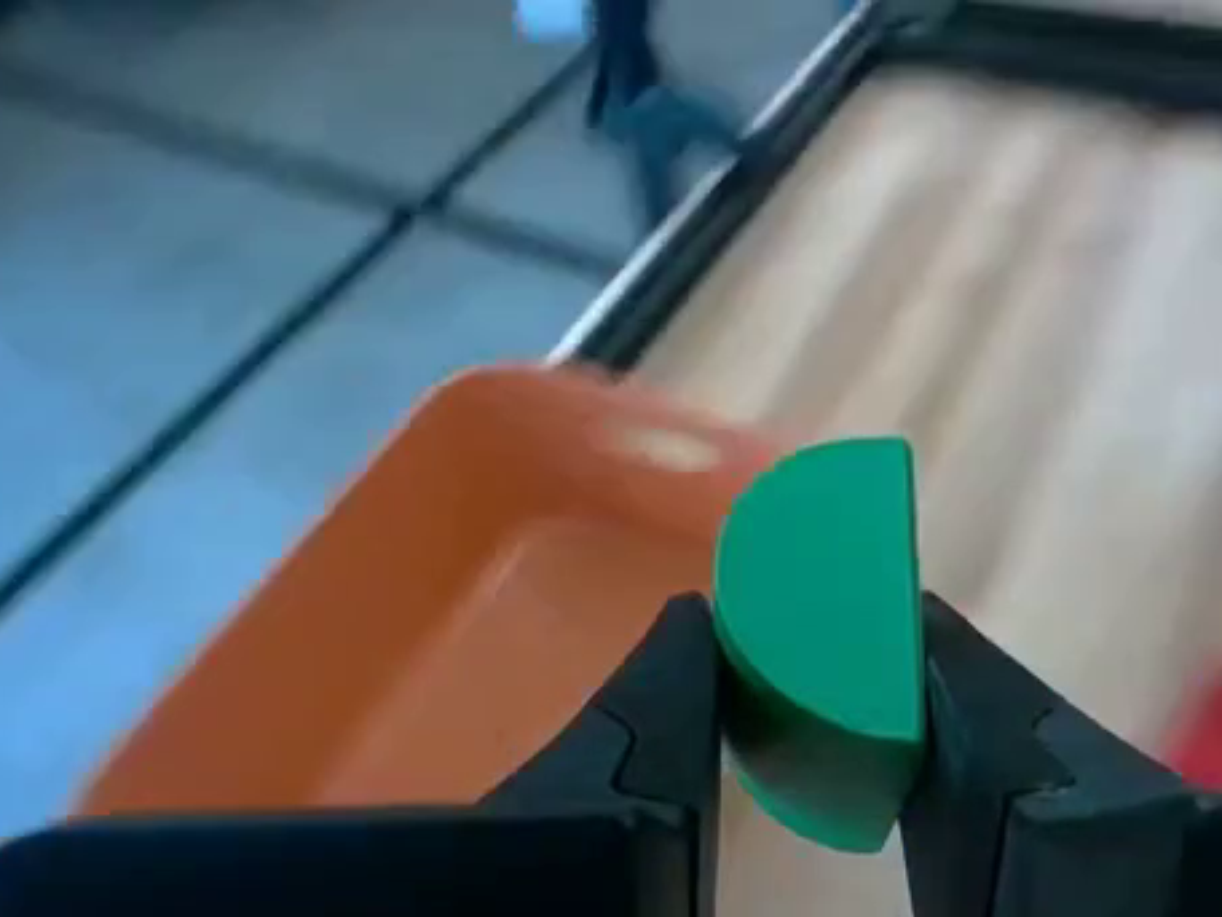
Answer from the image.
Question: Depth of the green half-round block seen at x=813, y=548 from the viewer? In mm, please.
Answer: Somewhere near 98 millimeters.

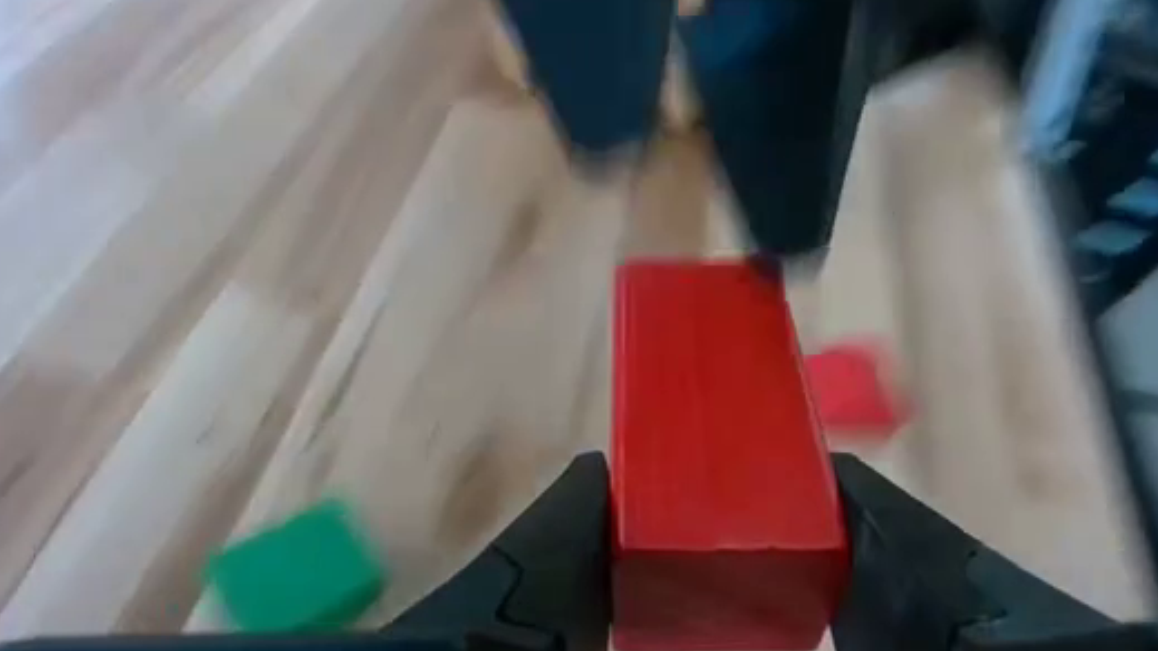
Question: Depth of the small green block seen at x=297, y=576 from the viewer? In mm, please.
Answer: Somewhere near 189 millimeters.

